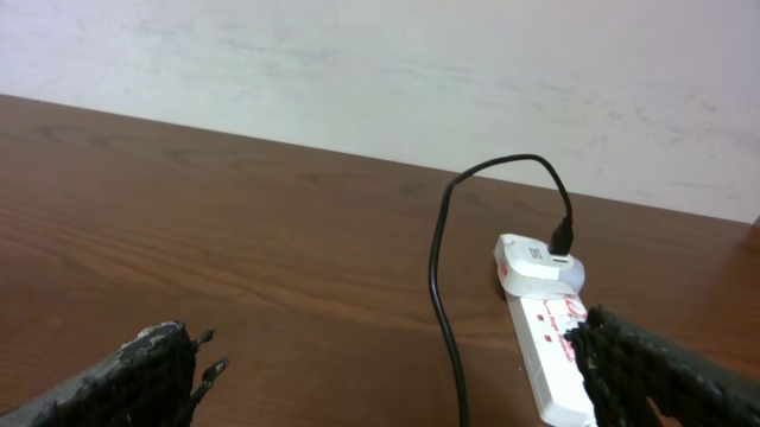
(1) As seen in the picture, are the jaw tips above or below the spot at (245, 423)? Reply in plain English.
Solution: In the picture, the jaw tips are above the spot at (245, 423).
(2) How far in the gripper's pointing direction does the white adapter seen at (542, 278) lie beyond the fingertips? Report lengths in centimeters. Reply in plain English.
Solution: For the fingertips to be even with the white adapter seen at (542, 278), the arm must advance 20.7 cm.
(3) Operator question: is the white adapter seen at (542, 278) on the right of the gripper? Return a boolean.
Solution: true
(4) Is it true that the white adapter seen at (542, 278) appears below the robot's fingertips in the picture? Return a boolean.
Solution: False.
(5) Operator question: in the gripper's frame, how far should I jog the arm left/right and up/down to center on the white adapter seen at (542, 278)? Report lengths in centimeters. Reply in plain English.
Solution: The in-plane displacement from the gripper axis to the white adapter seen at (542, 278) amounts to 14.2 cm right and 11.9 cm down.
